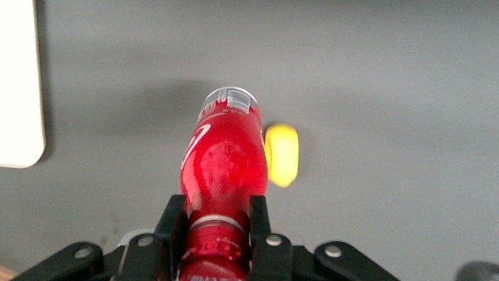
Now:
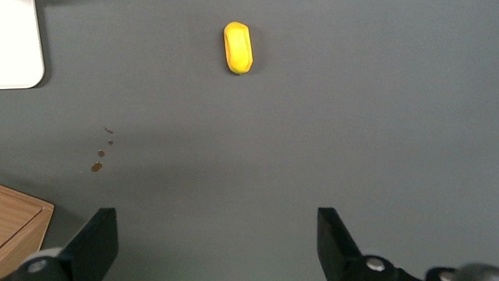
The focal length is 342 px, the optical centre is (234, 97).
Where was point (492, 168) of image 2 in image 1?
out of view
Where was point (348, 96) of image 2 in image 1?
[397, 215]
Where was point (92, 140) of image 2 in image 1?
[93, 226]
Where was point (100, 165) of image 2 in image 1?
hidden
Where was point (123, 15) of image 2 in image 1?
[145, 96]
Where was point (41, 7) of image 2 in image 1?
[47, 74]
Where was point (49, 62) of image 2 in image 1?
[50, 136]
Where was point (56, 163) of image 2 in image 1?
[50, 244]
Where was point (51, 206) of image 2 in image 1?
out of view
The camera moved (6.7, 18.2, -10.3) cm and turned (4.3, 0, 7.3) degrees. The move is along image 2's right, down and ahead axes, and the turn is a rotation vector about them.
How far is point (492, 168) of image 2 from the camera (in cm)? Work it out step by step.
Match in image 1: out of view, so can't triangulate
Estimated depth ≈ 63.1 cm
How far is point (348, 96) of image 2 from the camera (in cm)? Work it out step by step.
Match in image 1: (397, 215)
Lens distortion: small
Corrected for the turn = (397, 215) rotated by (-4.3, 0, -7.3) degrees = (417, 222)
Parallax in y = 222 − 96 = 126 px
Pixels from centre = 222 − 97 = 125 px
Depth = (focal length × move down − pixels from centre × move ahead) ÷ parallax = (342 × 18.2 − 125 × (-10.3)) ÷ 126 = (6224.4 − (-1287.5)) ÷ 126 = 7511.9 ÷ 126 = 59.6 cm
